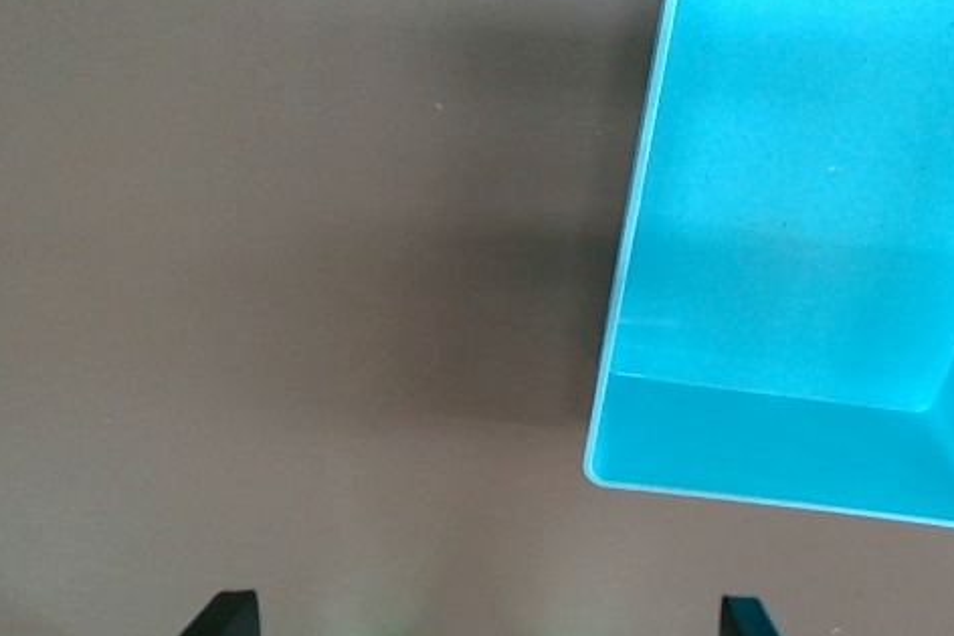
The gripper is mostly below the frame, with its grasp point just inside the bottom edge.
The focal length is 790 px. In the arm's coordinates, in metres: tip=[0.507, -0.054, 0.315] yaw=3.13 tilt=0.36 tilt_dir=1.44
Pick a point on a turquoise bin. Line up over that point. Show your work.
Turquoise bin: pixel (914, 166)
Going straight down, the gripper lands at: (547, 181)
Error right in the picture ≈ 0.205 m
Error up in the picture ≈ 0.010 m
Picture right, in the arm's axes = (cos(yaw), sin(yaw)) = (cos(3.13), sin(3.13)) = (-1.000, 0.012)
Picture up, in the arm's axes = (-sin(yaw), cos(yaw)) = (-0.012, -1.000)
Move = error right · picture right + error up · picture up = 0.205 · (-1.000, 0.012) + 0.010 · (-0.012, -1.000) = (-0.205, -0.008) m
Target = tip + move = (0.507, -0.054) + (-0.205, -0.008) = (0.302, -0.062) m
Length of the move = √((-0.205)² + (-0.008)²) = 0.205 m
Lined up already (within 0.02 m)? 0.205 ≥ 0.02, so no
